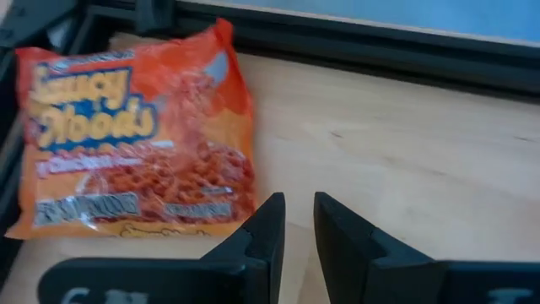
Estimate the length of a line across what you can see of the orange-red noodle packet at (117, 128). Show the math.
Actual size ≈ 13.7 cm
Opposite edges: (24, 130), (253, 126)
Size in pixels = sqrt((253 - 24)^2 + (130 - 126)^2) = 229 px
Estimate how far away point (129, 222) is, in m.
0.154
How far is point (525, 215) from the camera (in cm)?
13.6
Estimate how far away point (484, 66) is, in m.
0.139
